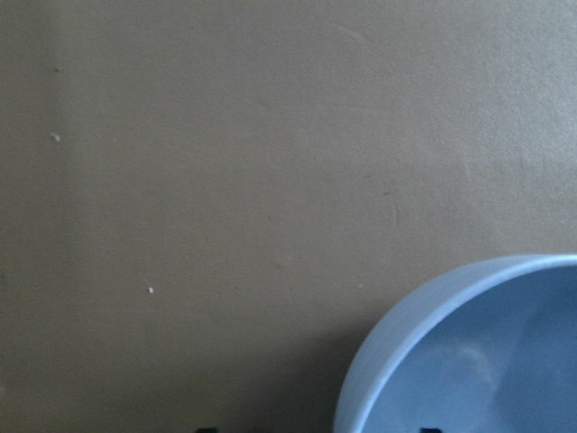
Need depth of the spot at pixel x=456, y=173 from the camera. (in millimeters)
170 millimeters
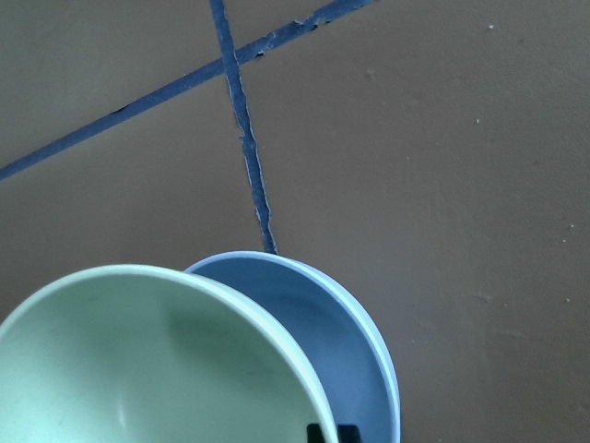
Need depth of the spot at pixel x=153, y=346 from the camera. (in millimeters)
199 millimeters
